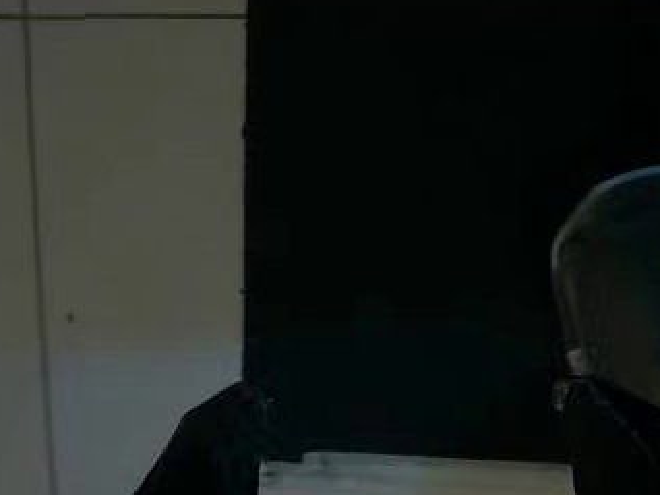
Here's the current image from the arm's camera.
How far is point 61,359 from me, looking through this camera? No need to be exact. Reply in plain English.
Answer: It's 75 cm away.
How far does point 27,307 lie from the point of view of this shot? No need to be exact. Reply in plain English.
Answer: Roughly 75 cm.
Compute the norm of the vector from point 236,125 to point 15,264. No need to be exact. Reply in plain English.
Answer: It's about 24 cm.
